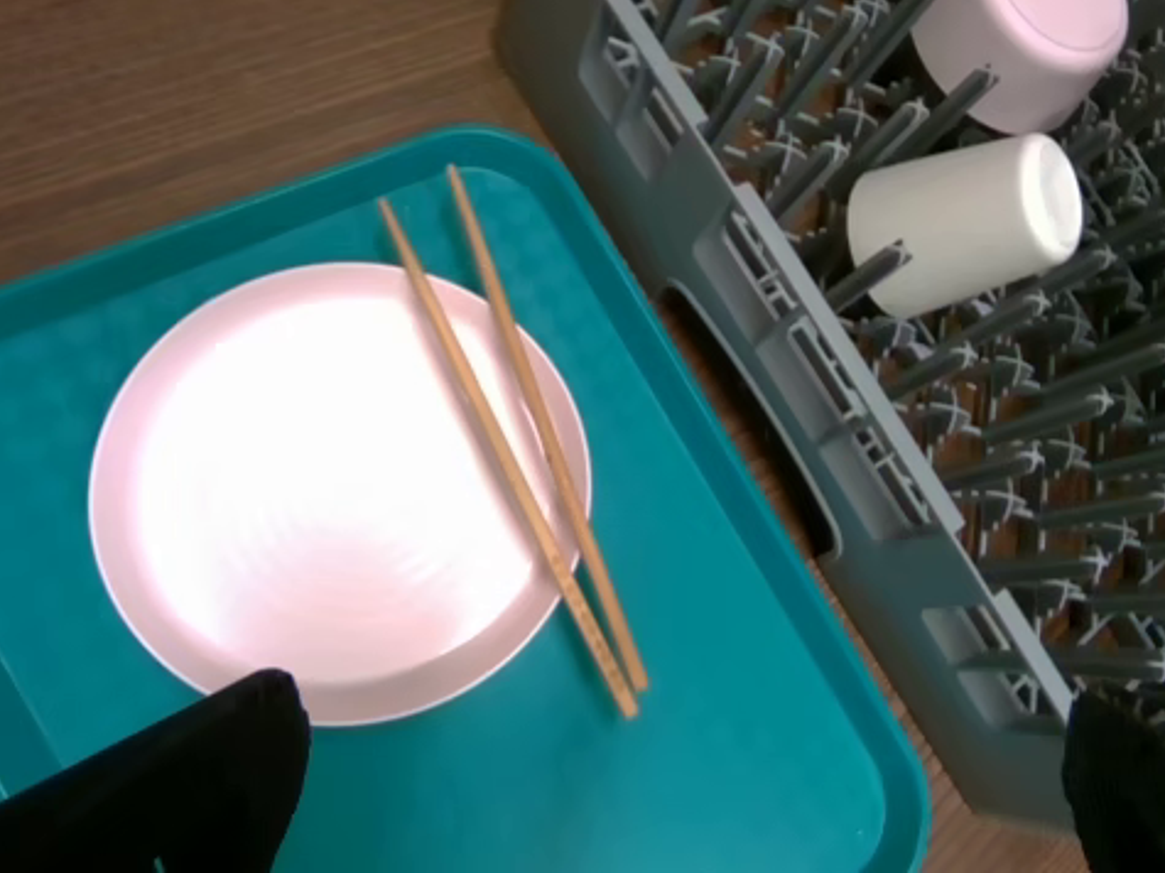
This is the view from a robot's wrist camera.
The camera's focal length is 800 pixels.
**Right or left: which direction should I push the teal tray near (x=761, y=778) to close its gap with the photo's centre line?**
left

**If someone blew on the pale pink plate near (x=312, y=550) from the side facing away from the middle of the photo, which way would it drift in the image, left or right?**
right

